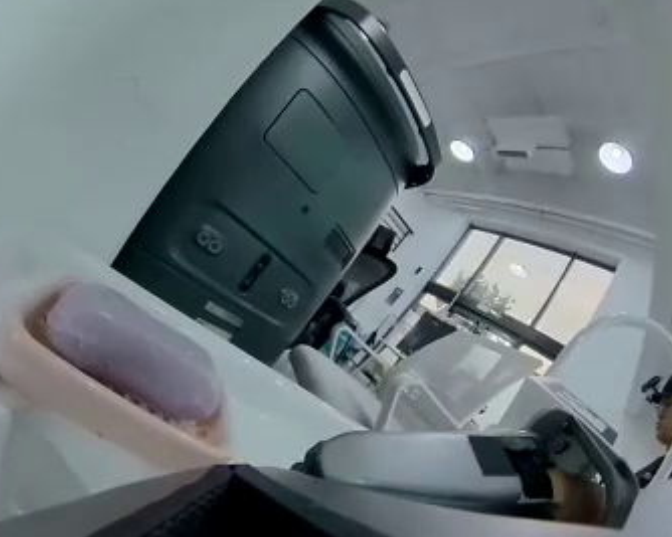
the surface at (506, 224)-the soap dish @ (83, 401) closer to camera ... soap dish @ (83, 401)
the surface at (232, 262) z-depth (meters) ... 0.533
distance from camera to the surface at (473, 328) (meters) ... 6.195
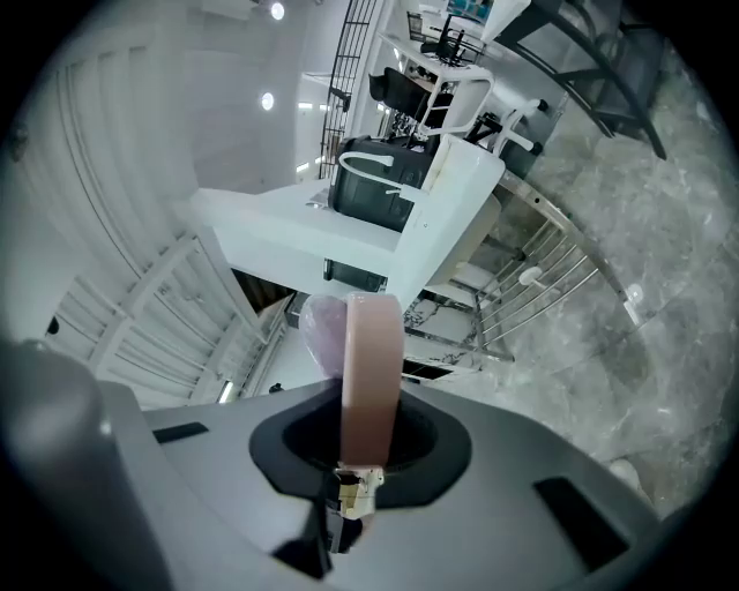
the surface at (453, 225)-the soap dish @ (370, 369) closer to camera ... soap dish @ (370, 369)
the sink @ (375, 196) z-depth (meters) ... 1.076
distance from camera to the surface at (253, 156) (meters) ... 3.513
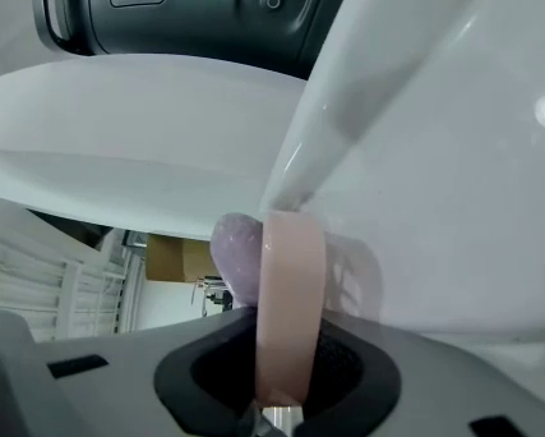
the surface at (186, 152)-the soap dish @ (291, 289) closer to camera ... soap dish @ (291, 289)
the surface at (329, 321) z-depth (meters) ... 0.086
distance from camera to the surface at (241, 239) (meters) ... 0.099
